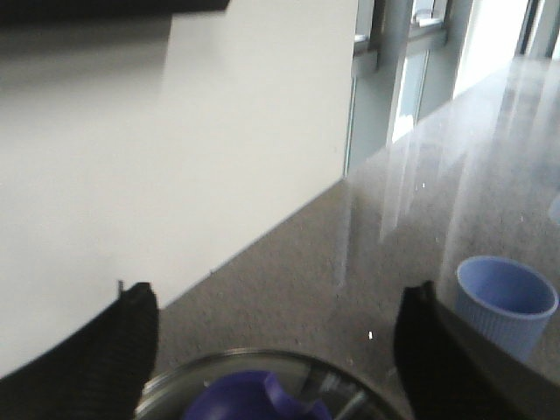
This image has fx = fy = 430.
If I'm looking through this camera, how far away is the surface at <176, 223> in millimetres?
About 467 mm.
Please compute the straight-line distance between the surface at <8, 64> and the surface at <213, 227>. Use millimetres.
281 mm
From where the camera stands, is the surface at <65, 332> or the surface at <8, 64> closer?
The surface at <8, 64>, by the look of it.
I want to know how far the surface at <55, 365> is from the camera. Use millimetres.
Depth: 71 mm.
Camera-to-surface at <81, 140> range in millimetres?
Its depth is about 353 mm.
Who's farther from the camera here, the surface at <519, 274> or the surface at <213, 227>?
Farther: the surface at <213, 227>
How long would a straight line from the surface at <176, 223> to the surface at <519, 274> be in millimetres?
Around 347 mm.
